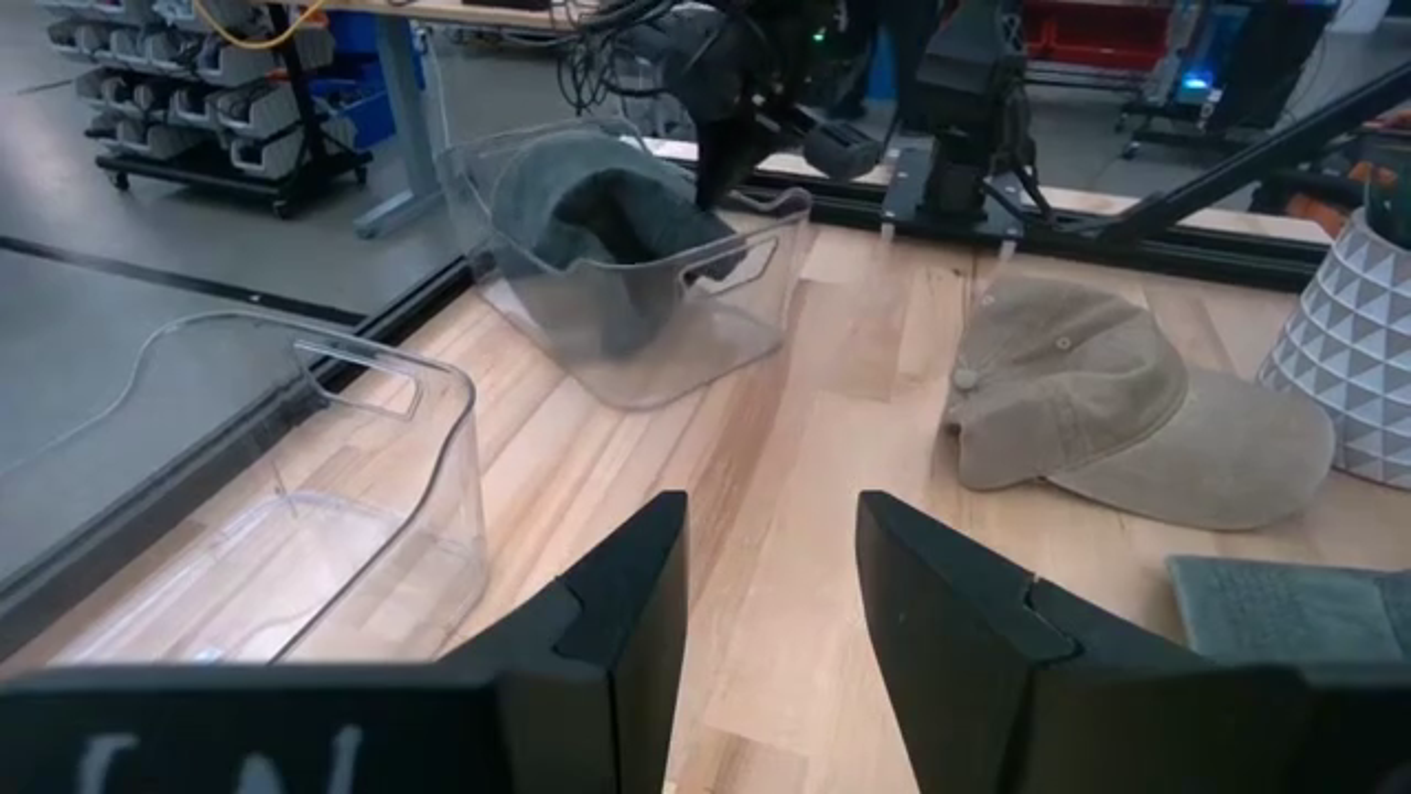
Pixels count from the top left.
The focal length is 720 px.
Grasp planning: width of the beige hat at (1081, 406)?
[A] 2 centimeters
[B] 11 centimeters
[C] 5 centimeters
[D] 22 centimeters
B
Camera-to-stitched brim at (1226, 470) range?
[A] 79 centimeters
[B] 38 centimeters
B
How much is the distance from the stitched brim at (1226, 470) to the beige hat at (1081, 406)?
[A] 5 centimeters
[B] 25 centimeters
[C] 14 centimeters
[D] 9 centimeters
D
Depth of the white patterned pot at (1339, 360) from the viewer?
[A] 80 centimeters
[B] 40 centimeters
B
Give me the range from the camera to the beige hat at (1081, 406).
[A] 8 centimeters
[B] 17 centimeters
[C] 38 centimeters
C
